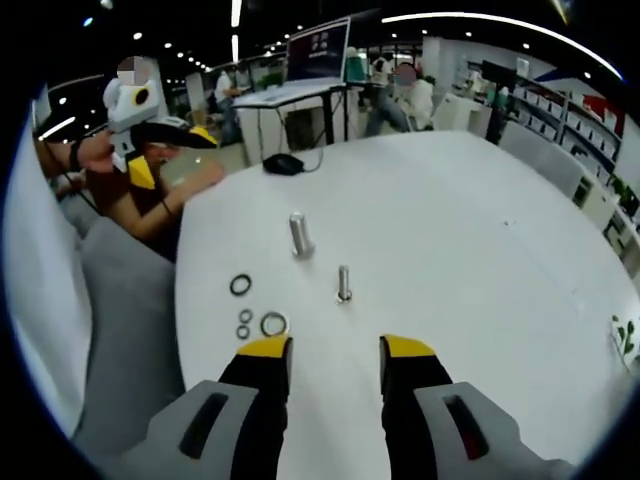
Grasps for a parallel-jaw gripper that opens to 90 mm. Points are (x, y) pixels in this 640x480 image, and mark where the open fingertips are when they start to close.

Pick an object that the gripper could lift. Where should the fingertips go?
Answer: [[332, 286], [355, 283]]

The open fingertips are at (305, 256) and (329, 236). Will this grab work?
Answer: No

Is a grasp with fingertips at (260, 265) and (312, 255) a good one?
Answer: No

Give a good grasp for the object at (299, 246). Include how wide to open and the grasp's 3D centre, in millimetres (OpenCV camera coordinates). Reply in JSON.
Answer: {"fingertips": [[276, 238], [324, 231]], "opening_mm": 64, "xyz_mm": [-37, -12, 277]}

